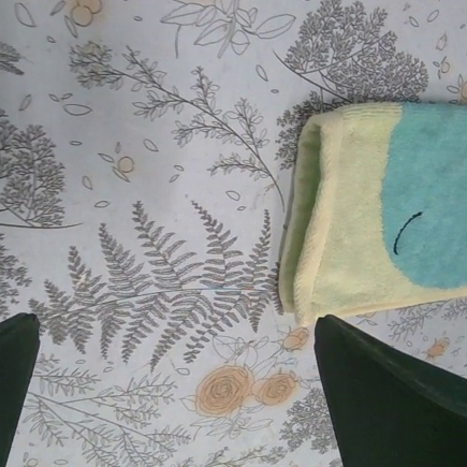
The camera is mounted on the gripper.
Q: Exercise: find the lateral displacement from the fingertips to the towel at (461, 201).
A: Right 18 centimetres.
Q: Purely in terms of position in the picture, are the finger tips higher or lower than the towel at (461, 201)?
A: Lower.
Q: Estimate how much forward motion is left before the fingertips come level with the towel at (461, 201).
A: 14 centimetres.
